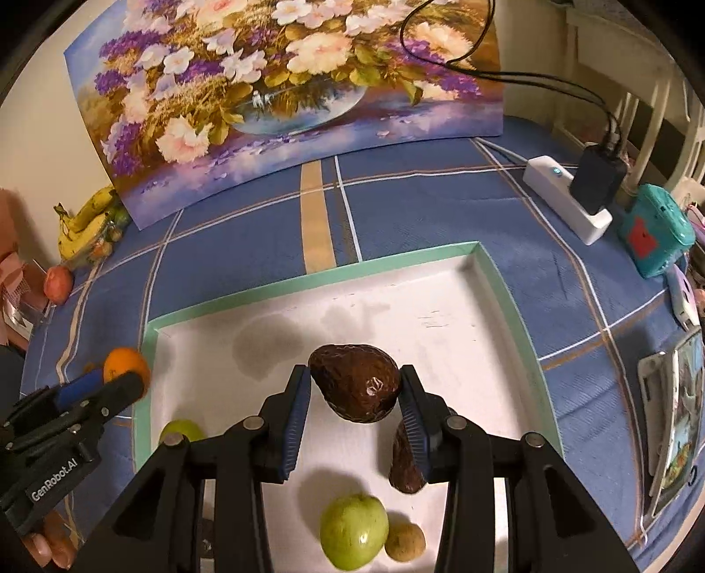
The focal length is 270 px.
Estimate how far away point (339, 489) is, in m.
0.143
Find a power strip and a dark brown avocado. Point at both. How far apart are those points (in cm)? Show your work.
Power strip: at (544, 173), depth ~ 21.7 cm
Dark brown avocado: at (358, 381), depth ~ 10.3 cm
Gap across the image ~ 27.4 cm
Depth gap = 21.7 - 10.3 = 11.4 cm
Distance = sqrt(gap across the image**2 + depth gap**2) = sqrt(27.4**2 + 11.4**2) = 29.7 cm
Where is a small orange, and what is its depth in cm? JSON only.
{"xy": [121, 361], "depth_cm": 11.8}
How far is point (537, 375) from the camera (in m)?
0.134
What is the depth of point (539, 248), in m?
0.202
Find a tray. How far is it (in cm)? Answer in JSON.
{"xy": [439, 309], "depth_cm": 19.3}
